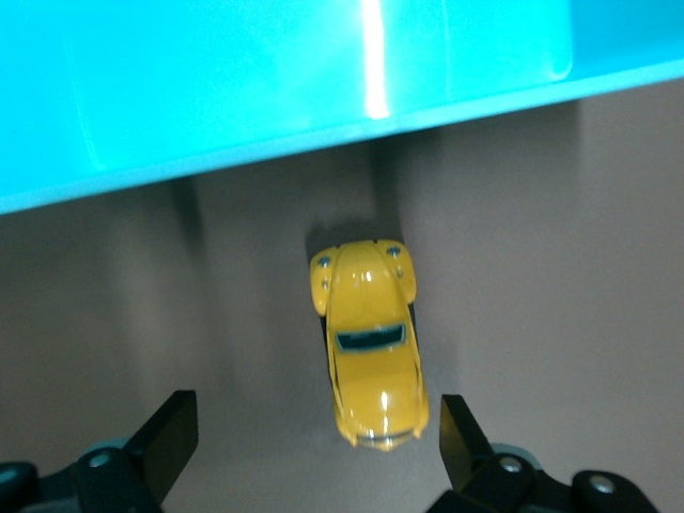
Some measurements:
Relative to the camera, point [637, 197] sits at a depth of 20 cm.
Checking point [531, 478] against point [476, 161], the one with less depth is point [531, 478].
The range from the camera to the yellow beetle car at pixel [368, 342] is 18 cm.
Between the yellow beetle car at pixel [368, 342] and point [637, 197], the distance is 15 cm.
